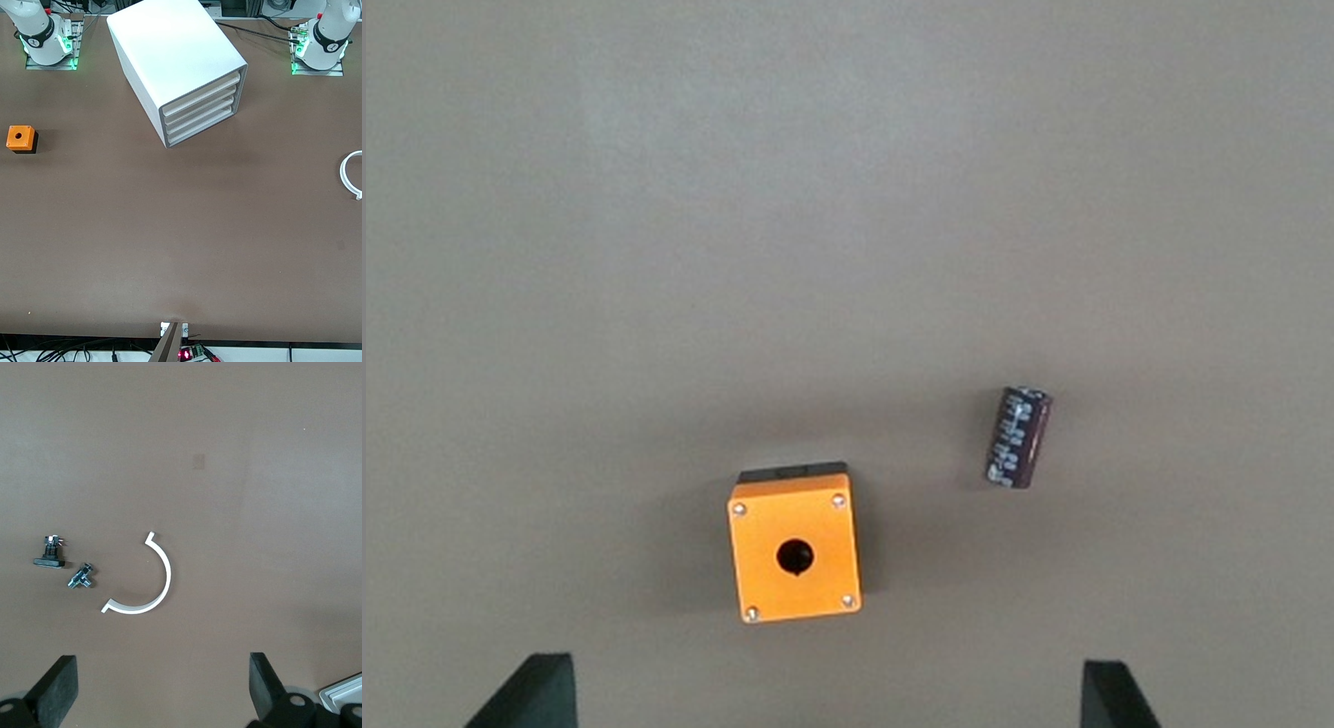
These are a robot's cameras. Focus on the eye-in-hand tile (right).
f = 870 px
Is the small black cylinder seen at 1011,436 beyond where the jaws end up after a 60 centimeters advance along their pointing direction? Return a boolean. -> false
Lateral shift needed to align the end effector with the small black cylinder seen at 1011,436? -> 8.9 centimeters right
